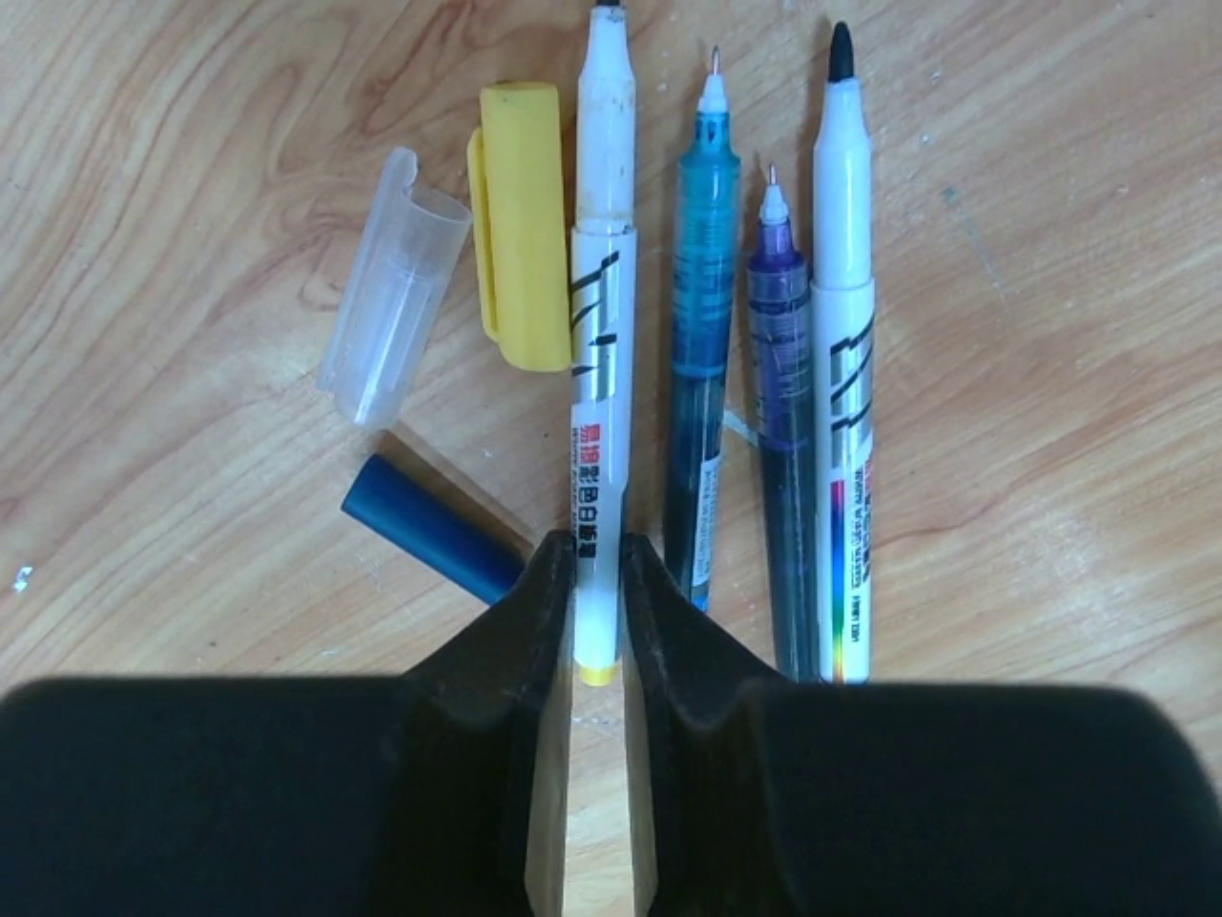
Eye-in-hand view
<question>The yellow cap @ 516,144 — real length? In centimetres, please. No need to be exact.</question>
<answer>about 4 centimetres</answer>
<question>Could you tell me how far apart the yellow cap @ 516,144 and the teal pen @ 707,214 really are? In centimetres, please. No need to be exact.</question>
<answer>about 3 centimetres</answer>
<question>What's the camera depth reading for the yellow cap @ 516,144? In centimetres, please. No need to be exact.</question>
<answer>about 11 centimetres</answer>
